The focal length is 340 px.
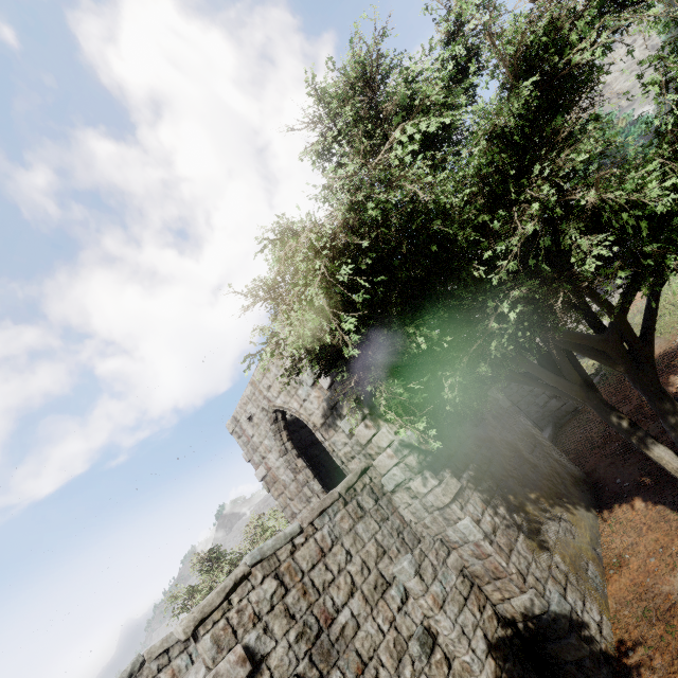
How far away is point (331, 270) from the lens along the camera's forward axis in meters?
3.85

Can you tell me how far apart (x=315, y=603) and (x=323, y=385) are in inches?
182

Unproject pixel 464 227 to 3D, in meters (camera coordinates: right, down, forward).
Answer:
(1.91, -1.70, 5.16)

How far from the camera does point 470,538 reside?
7180 millimetres

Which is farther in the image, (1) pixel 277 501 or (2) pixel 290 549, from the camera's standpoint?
(1) pixel 277 501

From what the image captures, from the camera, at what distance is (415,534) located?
7.91m

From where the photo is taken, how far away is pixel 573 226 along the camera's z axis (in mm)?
4473

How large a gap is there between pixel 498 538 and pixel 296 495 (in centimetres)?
605

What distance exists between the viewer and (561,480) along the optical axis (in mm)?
10008

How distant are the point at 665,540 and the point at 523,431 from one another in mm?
4008

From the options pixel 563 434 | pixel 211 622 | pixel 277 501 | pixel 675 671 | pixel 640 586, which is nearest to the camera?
pixel 211 622

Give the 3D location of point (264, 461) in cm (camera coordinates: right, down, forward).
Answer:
(-257, 422, 1169)

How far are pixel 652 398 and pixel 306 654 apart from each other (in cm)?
723

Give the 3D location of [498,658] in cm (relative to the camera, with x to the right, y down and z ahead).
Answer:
(302, 605, 643)

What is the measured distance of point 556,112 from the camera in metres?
4.32

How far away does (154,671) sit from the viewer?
6.69 meters

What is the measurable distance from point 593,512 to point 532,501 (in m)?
2.57

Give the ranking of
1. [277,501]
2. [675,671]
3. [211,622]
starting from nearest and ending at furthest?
1. [211,622]
2. [675,671]
3. [277,501]

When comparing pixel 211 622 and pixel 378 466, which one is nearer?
pixel 211 622

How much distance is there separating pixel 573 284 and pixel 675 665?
6582 millimetres

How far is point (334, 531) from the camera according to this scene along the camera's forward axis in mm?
7047

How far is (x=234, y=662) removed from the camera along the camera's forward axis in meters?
4.88
